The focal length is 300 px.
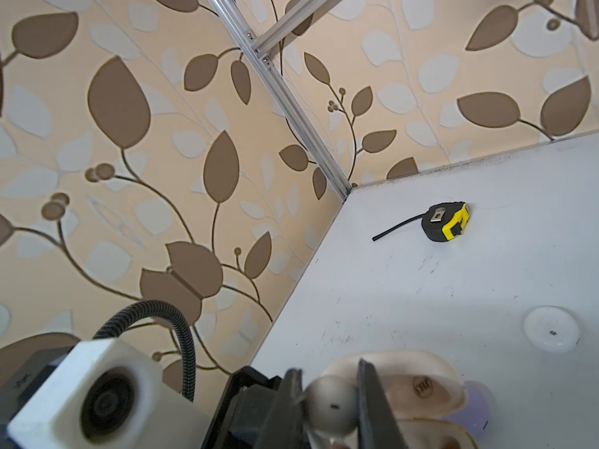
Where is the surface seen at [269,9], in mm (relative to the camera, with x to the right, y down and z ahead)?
(-65, -451, 674)

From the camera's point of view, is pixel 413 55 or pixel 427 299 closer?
pixel 427 299

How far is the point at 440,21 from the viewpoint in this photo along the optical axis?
50.7 cm

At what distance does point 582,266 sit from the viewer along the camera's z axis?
0.343m

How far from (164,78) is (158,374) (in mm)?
622

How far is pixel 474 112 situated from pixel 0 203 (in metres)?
0.802

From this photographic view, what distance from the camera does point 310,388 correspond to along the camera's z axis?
9.6cm

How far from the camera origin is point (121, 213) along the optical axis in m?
0.560

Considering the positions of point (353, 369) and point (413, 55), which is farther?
point (413, 55)

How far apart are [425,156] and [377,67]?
0.225 m

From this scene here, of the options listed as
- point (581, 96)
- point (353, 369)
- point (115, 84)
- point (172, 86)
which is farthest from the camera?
point (172, 86)

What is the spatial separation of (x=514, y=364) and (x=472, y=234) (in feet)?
0.696

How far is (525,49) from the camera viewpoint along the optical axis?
0.466 meters

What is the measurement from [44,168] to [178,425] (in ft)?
1.674

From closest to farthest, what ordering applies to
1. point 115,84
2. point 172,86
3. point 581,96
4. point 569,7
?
point 569,7 < point 581,96 < point 115,84 < point 172,86

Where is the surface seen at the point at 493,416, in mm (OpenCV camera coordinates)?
(203, 186, 307)

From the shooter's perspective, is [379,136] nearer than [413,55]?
No

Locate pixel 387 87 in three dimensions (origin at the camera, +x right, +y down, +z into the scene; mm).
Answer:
(196, -281, 643)

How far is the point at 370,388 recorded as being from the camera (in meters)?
0.083

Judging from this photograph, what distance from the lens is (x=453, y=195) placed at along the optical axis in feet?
1.899

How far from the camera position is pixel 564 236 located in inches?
14.99

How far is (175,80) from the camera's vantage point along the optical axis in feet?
2.082

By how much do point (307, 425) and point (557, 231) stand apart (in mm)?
465
